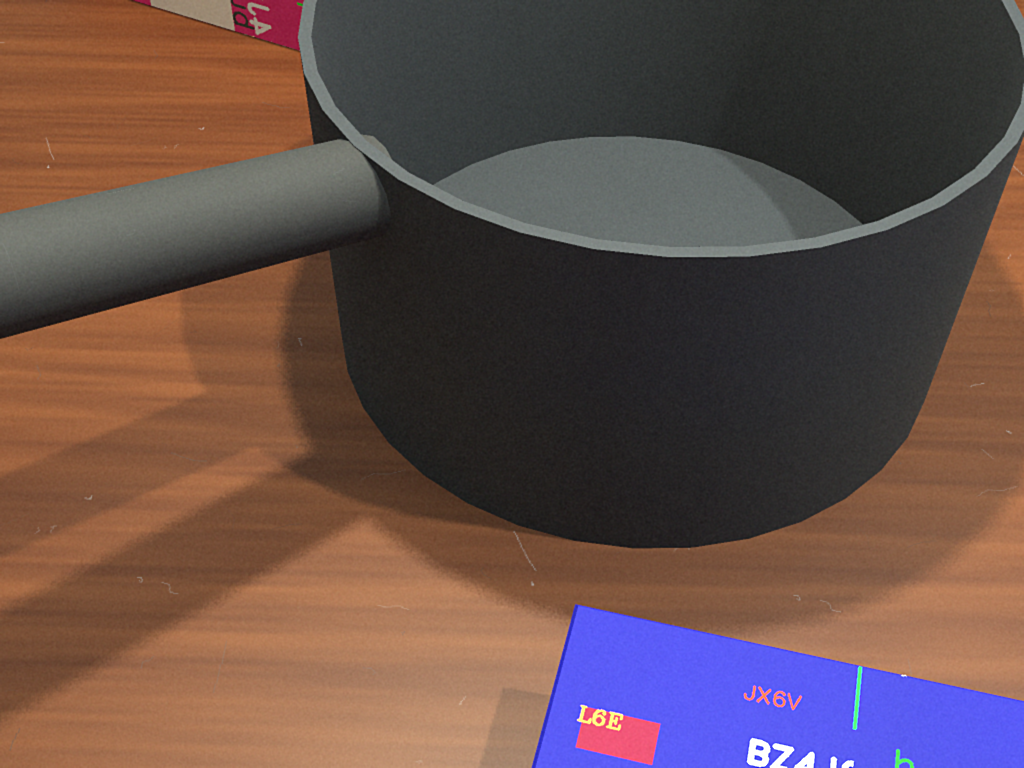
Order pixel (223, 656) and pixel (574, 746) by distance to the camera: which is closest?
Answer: pixel (574, 746)
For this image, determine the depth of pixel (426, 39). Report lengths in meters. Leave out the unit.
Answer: 0.389
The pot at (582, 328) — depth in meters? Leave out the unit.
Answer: 0.281
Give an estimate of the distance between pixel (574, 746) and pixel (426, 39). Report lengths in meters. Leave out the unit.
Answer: 0.215
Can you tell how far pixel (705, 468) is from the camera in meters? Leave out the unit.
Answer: 0.311
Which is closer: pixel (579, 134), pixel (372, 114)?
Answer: pixel (372, 114)
